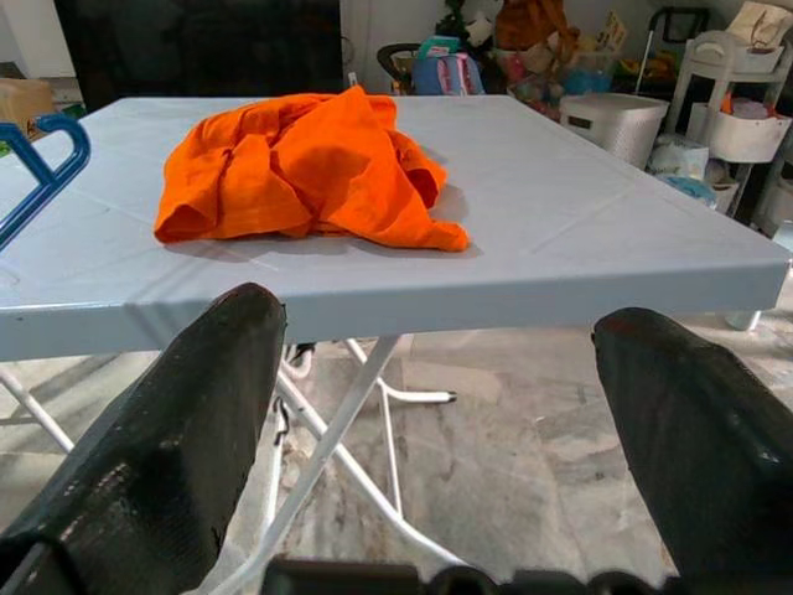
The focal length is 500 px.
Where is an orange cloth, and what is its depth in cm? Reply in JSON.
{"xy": [295, 166], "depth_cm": 39.1}
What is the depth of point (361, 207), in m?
0.39
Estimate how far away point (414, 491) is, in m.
1.06
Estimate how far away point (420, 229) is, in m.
0.38
